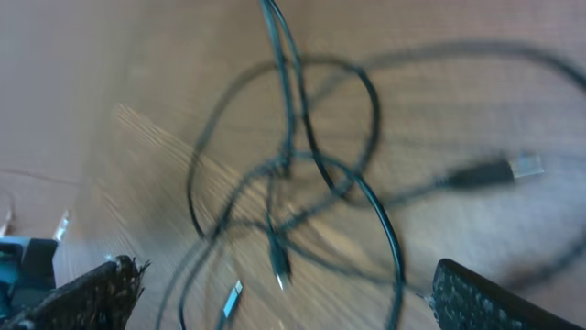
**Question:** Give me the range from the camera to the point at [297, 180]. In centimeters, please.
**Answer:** The point at [297, 180] sits about 25.3 cm away.

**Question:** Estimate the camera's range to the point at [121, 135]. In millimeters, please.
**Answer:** 618 mm or so.

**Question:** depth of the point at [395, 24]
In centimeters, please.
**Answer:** I'd estimate 22.8 cm.

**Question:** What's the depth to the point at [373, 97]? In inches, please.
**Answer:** Close to 8.8 in.

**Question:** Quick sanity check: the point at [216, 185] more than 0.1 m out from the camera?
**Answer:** yes

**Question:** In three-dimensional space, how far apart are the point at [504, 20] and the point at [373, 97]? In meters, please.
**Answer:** About 0.089 m.

